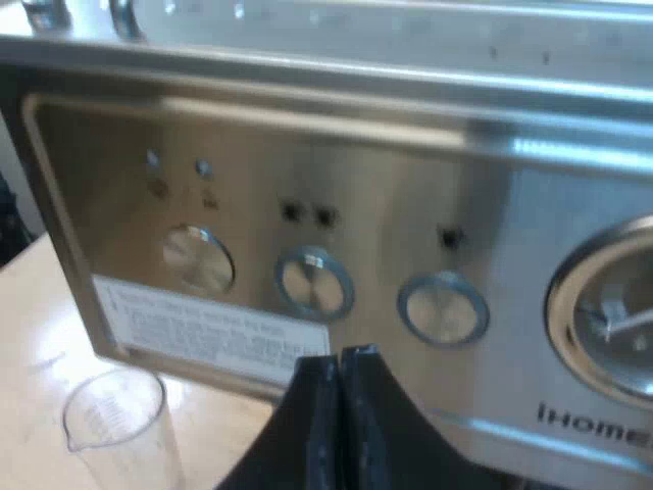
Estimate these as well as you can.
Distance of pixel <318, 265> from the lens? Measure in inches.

5.5

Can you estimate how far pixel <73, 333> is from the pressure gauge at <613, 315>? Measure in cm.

49.7

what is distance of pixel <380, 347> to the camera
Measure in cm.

14.9

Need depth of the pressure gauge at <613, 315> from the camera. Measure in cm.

12.5

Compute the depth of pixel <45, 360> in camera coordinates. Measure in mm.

509

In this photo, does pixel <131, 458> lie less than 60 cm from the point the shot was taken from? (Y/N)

Y.

